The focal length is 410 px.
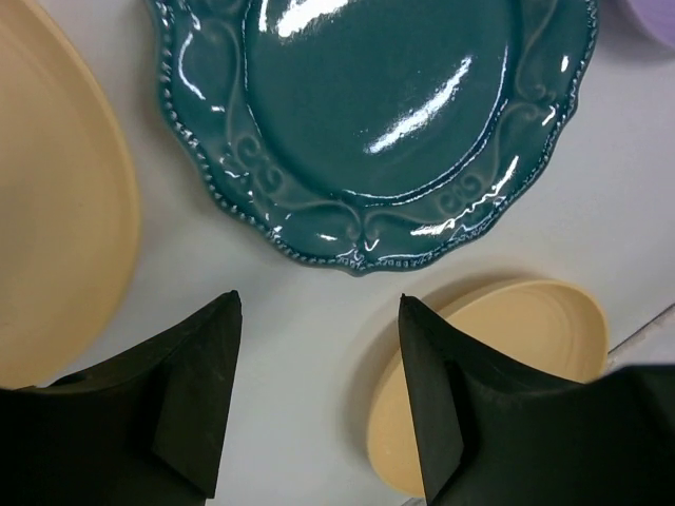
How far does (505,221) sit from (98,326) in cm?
23.2

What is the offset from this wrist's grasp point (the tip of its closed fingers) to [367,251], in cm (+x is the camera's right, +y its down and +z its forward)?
(2.0, -2.0, 6.5)

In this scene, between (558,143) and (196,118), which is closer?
(196,118)

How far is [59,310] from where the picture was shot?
186mm

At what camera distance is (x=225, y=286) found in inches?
8.55

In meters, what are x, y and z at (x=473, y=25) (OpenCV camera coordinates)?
(0.063, -0.109, 0.195)

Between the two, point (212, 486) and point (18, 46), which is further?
point (18, 46)

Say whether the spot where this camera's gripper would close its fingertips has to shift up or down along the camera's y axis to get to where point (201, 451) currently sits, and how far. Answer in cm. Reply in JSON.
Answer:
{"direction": "down", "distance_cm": 3.1}

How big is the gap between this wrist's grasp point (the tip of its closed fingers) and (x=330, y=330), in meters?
0.107

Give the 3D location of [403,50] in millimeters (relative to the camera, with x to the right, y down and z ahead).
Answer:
(29, -94, 190)

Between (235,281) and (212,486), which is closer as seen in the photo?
(212,486)

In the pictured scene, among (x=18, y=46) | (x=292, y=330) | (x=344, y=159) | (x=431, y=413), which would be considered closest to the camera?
(x=431, y=413)

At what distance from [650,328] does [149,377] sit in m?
0.424

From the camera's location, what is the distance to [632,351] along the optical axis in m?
0.366

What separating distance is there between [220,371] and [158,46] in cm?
11.6

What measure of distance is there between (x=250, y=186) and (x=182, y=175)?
3.3 cm

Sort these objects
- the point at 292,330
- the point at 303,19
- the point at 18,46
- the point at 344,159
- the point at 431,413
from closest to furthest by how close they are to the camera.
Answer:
the point at 431,413 → the point at 18,46 → the point at 303,19 → the point at 344,159 → the point at 292,330

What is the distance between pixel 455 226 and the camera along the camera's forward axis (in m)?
0.227

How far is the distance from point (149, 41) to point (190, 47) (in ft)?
0.082

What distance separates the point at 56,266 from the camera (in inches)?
7.10

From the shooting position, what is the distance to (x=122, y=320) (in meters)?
0.207

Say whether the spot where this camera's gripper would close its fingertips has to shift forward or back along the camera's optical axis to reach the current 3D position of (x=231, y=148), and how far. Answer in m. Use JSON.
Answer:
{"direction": "forward", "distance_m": 0.024}

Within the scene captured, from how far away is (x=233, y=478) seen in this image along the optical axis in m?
0.280

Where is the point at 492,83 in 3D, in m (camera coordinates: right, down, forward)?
(0.077, -0.087, 0.211)

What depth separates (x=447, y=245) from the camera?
22.8 cm

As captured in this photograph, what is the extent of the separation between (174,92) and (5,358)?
0.471ft

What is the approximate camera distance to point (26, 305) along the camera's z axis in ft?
0.600
